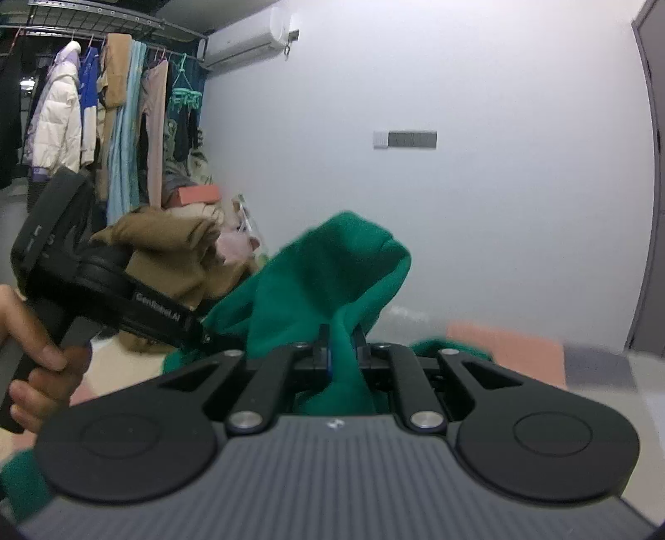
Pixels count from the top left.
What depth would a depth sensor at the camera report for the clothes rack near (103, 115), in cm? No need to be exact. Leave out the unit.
110

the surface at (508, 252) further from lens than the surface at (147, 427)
Yes

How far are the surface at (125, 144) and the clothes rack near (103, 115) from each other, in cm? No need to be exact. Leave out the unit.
22

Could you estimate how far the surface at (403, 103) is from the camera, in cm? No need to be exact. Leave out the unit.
141

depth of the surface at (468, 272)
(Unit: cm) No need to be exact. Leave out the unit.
144

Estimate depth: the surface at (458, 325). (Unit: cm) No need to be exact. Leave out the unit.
59

